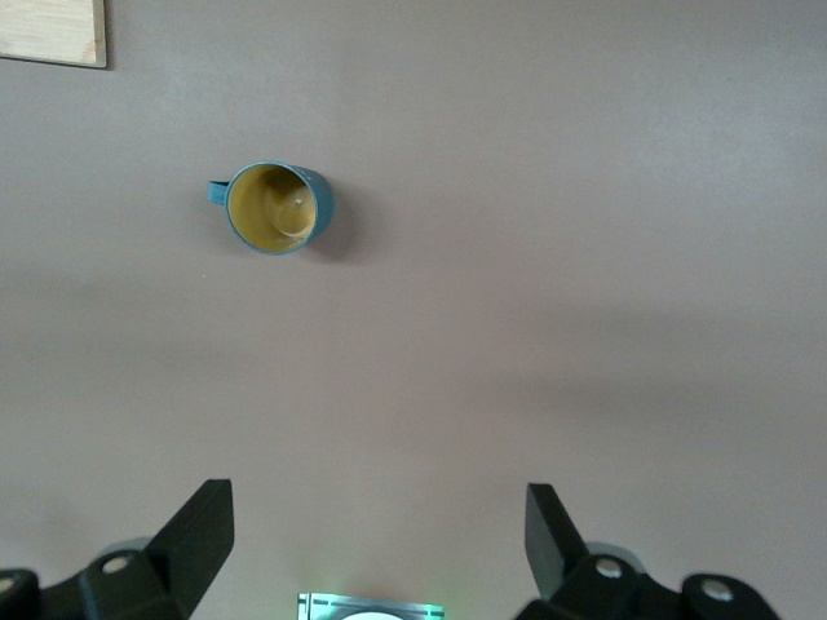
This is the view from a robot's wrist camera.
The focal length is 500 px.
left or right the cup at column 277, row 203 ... left
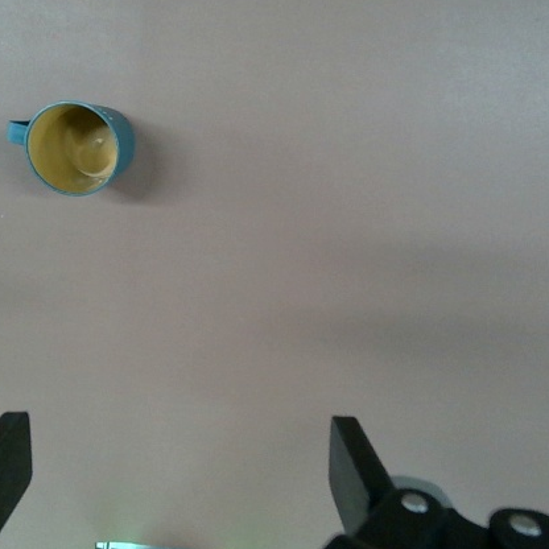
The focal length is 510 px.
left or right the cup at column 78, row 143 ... left
